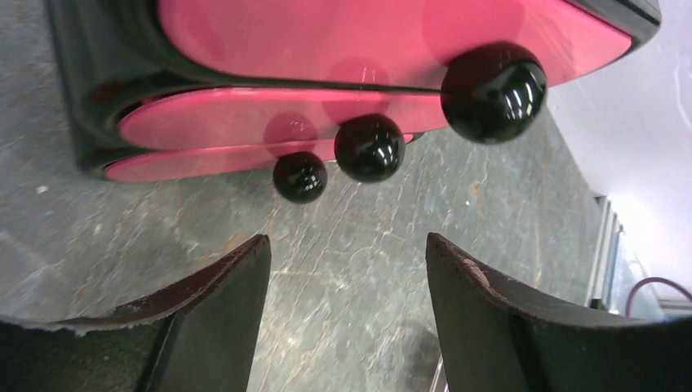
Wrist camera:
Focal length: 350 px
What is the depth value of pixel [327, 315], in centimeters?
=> Roughly 23.3 centimeters
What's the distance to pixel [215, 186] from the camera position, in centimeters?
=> Roughly 20.2 centimeters
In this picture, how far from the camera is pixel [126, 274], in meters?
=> Roughly 0.169 meters
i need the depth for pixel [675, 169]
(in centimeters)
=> Roughly 52.6 centimeters
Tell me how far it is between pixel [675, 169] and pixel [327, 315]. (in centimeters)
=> Roughly 59.4 centimeters
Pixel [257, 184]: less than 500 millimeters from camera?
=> Yes
